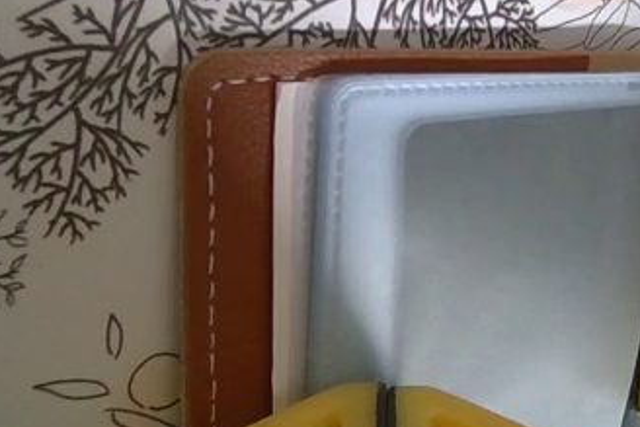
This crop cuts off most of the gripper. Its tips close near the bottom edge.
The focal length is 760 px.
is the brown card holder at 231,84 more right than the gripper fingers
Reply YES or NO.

NO.

